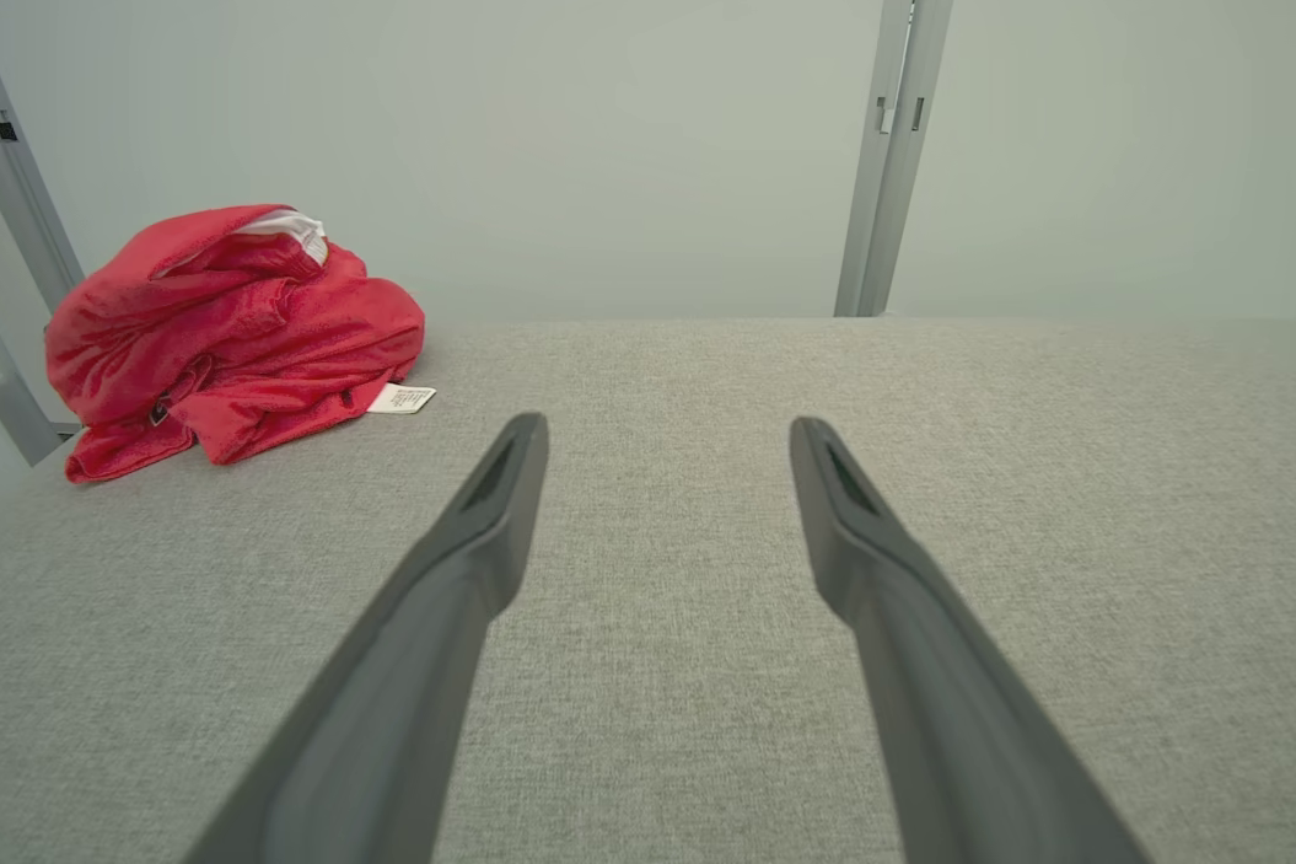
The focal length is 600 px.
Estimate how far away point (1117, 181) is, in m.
0.709
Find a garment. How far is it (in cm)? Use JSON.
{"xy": [231, 339], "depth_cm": 32.0}
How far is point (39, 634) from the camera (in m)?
0.224
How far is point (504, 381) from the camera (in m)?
0.376
